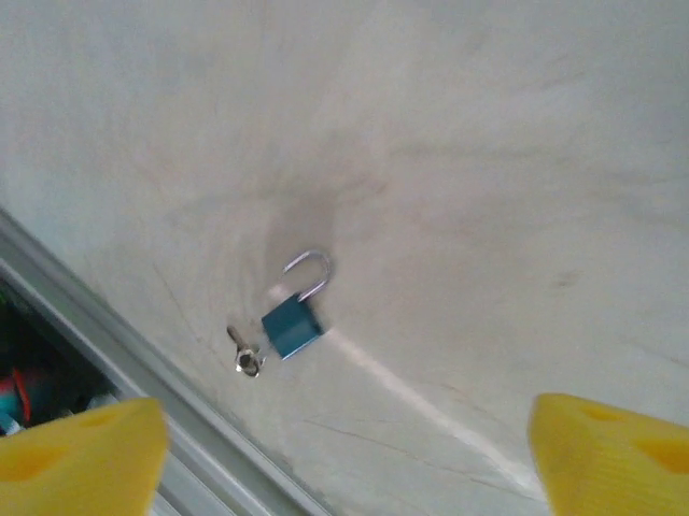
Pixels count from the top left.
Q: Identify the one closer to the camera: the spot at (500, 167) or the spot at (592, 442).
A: the spot at (592, 442)
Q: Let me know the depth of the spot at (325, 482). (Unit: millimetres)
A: 223 millimeters
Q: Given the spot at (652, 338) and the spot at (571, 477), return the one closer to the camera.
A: the spot at (571, 477)
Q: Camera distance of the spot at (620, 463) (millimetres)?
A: 64 millimeters
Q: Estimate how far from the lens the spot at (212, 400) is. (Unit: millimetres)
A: 242 millimeters
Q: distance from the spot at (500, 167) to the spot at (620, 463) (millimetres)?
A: 141 millimeters
